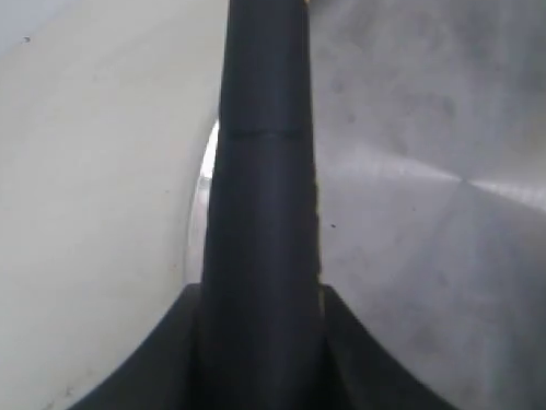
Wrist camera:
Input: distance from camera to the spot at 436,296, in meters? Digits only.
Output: 0.180
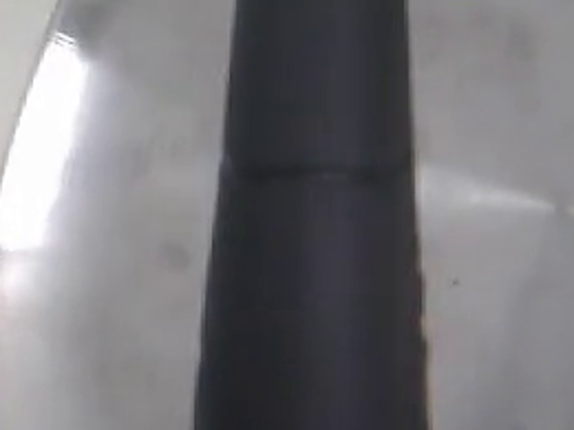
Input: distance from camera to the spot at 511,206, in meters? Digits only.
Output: 0.161
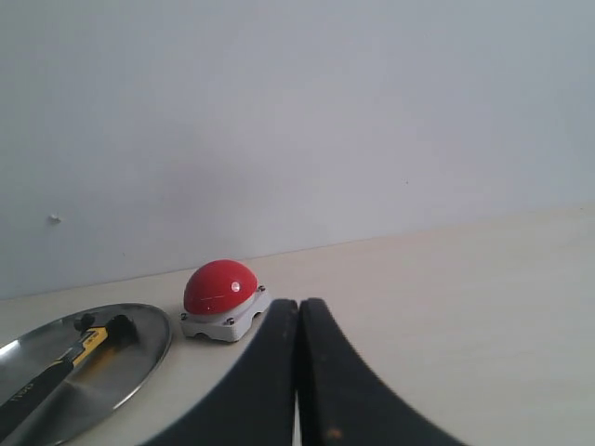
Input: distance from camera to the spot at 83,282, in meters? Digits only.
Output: 0.764
